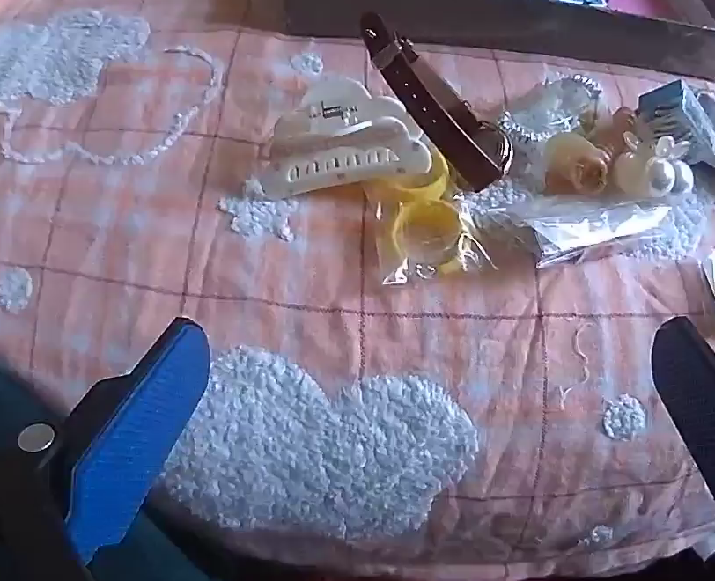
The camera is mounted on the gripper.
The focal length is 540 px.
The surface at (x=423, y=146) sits 8.8 inches from the camera.
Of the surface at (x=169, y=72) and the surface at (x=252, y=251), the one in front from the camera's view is the surface at (x=252, y=251).
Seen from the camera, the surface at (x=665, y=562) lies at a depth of 11.4 inches.
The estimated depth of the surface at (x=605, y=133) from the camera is 9.9 inches.
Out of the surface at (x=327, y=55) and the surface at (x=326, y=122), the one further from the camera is the surface at (x=327, y=55).
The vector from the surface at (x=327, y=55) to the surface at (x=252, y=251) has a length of 5.0 inches.
